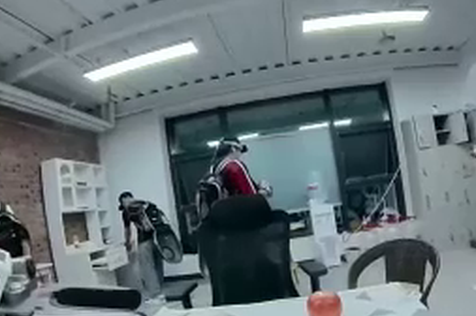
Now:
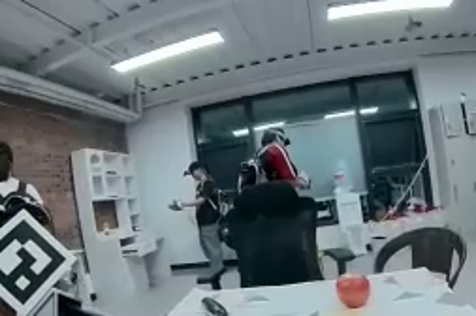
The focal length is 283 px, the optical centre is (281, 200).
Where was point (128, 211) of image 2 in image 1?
[99, 224]
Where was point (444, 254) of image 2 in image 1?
[418, 266]
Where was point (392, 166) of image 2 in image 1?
[365, 177]
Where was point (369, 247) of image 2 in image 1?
[343, 258]
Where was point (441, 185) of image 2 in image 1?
[413, 195]
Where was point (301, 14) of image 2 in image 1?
[277, 26]
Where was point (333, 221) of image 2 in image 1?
[307, 232]
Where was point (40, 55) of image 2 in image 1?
[12, 62]
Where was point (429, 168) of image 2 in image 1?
[402, 179]
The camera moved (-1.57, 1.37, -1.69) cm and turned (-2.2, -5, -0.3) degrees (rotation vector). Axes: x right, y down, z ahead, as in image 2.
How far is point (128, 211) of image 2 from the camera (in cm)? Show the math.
In image 1: (99, 224)
Lens distortion: too large to triangulate
Depth by eye: about 383.3 cm
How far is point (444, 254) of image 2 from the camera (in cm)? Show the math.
In image 1: (418, 266)
Lens distortion: too large to triangulate
Depth by eye: about 144.8 cm
